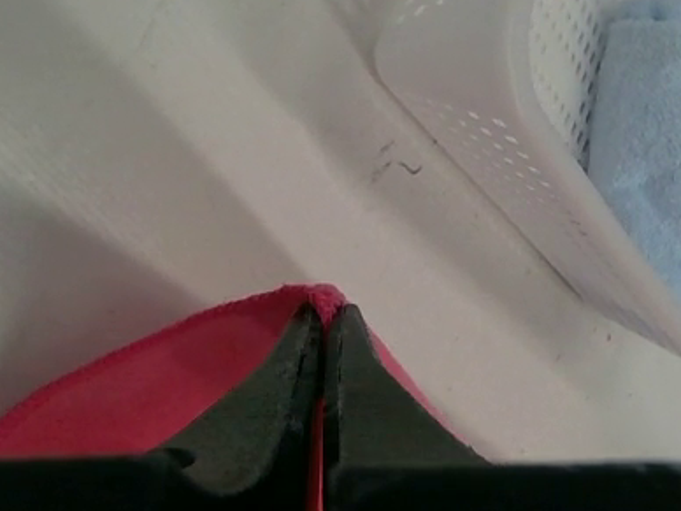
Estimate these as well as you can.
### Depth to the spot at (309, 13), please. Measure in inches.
Maybe 10.8 in.

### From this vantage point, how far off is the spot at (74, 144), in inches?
The spot at (74, 144) sits about 8.7 in away.

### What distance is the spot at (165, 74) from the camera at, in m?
Estimated at 0.238 m.

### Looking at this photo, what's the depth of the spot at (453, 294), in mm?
It's roughly 366 mm from the lens.

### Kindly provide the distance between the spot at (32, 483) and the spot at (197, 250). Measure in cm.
Approximately 22.7 cm.

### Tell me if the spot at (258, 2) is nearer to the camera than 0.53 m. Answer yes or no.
Yes.

